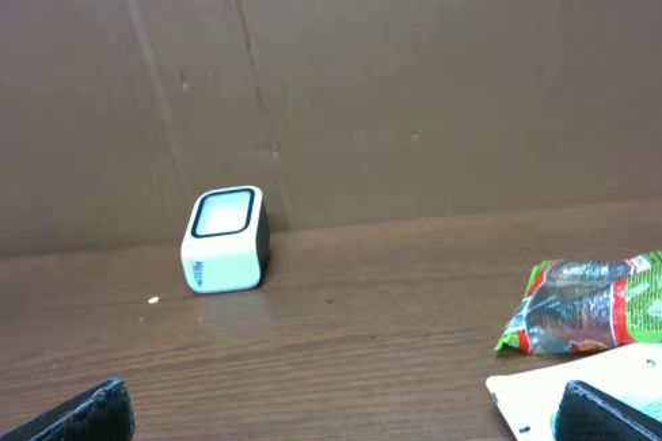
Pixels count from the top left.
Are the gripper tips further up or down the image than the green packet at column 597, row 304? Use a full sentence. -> The gripper tips are further down in the image.
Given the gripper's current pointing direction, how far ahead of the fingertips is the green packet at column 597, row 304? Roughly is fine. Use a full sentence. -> The fingertips would come level with the green packet at column 597, row 304 after a forward move of 20 cm.
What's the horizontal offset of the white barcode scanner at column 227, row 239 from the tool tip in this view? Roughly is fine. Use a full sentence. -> Compared with the fingertips, the white barcode scanner at column 227, row 239 sits off to the side by 13 cm to the left.
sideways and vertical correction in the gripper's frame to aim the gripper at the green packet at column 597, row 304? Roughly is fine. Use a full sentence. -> The alignment correction needed for the green packet at column 597, row 304 in the tool frame is 19 cm to the right and 10 cm down.
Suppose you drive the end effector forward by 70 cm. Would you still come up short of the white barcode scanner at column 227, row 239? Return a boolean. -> False
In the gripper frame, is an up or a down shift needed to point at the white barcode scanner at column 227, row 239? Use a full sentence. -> For pointing at the white barcode scanner at column 227, row 239, the required vertical shift in the tool frame is down.
